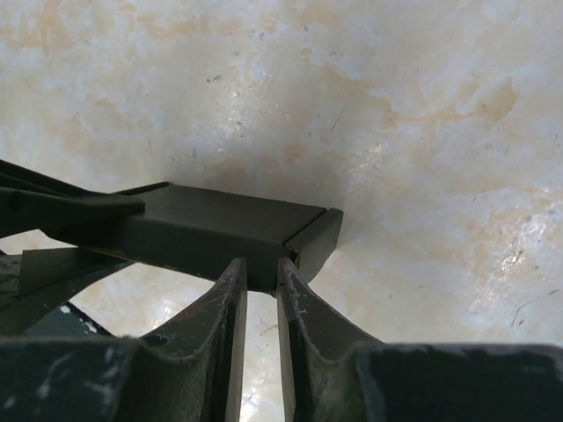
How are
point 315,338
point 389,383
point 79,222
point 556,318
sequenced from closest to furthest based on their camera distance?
point 389,383
point 315,338
point 79,222
point 556,318

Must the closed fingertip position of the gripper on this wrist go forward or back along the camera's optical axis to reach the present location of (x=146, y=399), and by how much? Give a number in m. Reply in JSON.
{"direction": "back", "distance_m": 0.110}

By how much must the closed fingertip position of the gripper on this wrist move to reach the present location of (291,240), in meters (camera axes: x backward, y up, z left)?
(-0.024, 0.008, -0.012)

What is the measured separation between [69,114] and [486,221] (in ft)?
1.007

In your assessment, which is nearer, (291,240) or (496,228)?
(291,240)

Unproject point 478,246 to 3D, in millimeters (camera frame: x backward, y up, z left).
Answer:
(-209, -19, -107)

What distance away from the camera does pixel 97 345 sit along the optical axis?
0.107ft

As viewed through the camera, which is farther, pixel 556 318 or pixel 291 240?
pixel 556 318

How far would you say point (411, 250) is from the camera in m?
0.222

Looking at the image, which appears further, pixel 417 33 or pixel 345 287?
pixel 345 287

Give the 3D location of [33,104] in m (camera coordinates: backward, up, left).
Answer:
(-0.313, 0.090, 0.208)

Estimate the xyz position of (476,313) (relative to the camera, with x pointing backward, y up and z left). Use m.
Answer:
(-0.214, -0.058, -0.109)

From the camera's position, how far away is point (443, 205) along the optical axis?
21.1 centimetres

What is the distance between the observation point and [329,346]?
7.0 cm

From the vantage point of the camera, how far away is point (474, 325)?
0.216 meters

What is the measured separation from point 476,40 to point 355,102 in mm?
66

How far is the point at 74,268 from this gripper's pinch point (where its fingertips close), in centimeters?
9.6

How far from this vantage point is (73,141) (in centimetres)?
30.2

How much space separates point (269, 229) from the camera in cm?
18.4

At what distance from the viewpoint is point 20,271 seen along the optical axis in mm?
170

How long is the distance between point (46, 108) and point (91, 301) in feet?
0.549

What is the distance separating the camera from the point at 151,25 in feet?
0.853

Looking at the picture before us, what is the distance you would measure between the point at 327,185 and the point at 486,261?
97 mm

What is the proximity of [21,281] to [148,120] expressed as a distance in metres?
0.149

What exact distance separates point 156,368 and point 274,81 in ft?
0.715

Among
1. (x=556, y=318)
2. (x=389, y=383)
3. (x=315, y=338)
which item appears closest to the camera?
(x=389, y=383)

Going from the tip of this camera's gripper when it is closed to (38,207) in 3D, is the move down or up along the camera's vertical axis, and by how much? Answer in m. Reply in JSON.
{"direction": "up", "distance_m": 0.023}
